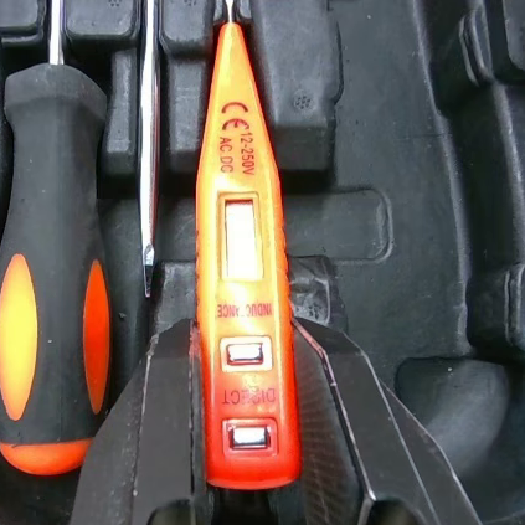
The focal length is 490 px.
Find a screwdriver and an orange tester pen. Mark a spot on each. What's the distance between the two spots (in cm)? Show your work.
Screwdriver: pixel (46, 335), depth ≈ 9.8 cm
Orange tester pen: pixel (246, 286), depth ≈ 9.4 cm
Difference in the image plane ≈ 4.1 cm
Depth difference = 9.8 - 9.4 = 0.4 cm
Straight-line distance = √(difference in the image plane² + depth difference²) = √(4.1² + 0.4²) = 4.1 cm
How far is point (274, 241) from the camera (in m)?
0.098
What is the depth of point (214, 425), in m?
0.086
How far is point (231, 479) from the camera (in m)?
0.085
